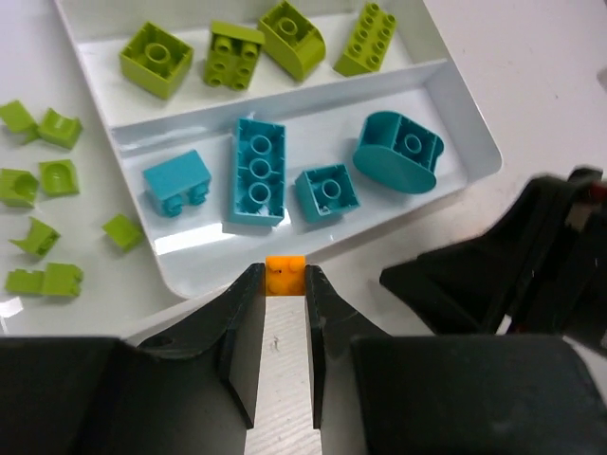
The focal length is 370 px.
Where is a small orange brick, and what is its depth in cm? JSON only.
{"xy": [285, 270], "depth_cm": 15.1}
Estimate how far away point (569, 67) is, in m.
0.416
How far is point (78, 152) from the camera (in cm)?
21.7
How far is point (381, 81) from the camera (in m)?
0.283
